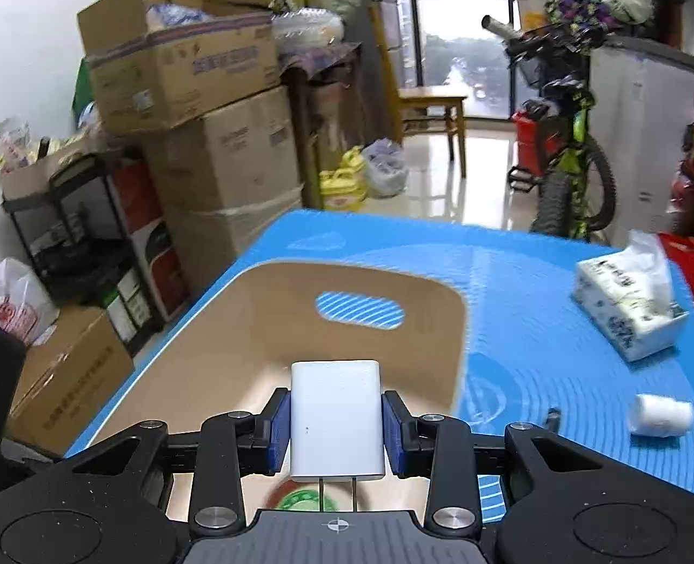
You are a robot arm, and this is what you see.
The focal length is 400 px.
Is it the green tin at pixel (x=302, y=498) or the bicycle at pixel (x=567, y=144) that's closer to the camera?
The green tin, by the look of it.

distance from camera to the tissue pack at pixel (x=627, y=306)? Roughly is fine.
It's about 14 inches away.

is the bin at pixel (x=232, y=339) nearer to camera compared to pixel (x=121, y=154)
yes

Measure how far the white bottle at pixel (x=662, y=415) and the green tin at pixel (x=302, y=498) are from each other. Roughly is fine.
Looks like 13 inches.

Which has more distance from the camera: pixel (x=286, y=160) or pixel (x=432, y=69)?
pixel (x=432, y=69)

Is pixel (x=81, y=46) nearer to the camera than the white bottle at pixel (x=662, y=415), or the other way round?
The nearer one is the white bottle at pixel (x=662, y=415).

